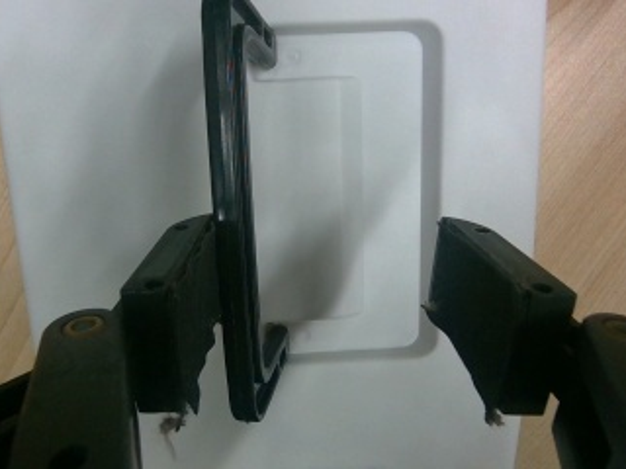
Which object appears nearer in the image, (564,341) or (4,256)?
(564,341)

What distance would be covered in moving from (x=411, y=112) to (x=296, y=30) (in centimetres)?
4.5

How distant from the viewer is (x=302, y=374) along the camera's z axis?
0.151 m

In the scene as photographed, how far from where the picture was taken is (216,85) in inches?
3.20

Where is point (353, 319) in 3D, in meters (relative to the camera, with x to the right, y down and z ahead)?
(0.014, 0.030, 0.150)

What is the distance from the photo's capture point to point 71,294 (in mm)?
139

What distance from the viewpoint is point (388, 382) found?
0.504ft

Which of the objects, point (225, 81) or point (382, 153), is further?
point (382, 153)

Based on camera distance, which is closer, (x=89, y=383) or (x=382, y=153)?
(x=89, y=383)

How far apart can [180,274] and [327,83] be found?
0.290 feet

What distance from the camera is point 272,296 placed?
0.146m

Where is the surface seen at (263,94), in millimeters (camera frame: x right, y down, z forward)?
(-16, -45, 135)

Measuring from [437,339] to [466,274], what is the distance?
0.226 ft

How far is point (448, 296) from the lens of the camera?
0.099 m

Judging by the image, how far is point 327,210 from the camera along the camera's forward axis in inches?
5.61

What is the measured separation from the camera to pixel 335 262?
14.6 cm
